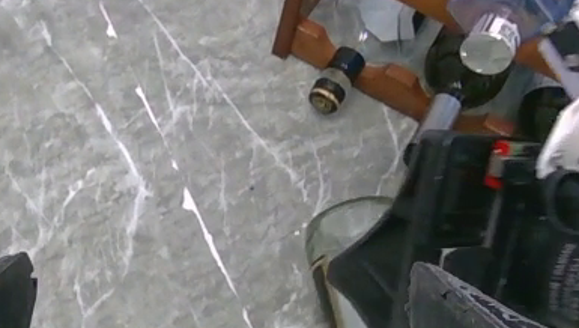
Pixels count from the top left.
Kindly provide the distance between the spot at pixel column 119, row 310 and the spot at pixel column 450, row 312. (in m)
About 0.390 m.
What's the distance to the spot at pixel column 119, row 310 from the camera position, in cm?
About 46.8 cm.
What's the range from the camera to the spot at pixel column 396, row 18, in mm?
About 620 mm.
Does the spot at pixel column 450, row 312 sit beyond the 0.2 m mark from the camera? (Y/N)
N.
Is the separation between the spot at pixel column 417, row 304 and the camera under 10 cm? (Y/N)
N.
